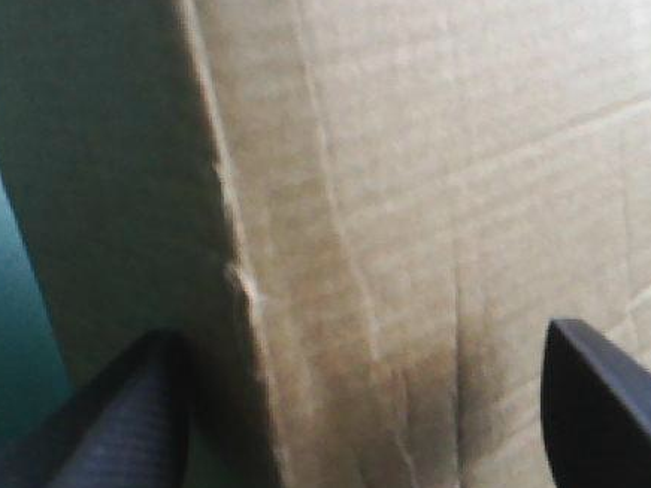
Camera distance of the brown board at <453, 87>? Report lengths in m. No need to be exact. approximately 0.12 m
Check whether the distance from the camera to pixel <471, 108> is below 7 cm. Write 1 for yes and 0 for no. 0
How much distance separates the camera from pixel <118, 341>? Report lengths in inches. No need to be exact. approximately 5 in
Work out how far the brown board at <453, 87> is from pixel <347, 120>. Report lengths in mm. approximately 23 mm
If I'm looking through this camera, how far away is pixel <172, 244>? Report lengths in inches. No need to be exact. approximately 4 in
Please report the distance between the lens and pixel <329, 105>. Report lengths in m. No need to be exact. approximately 0.11 m
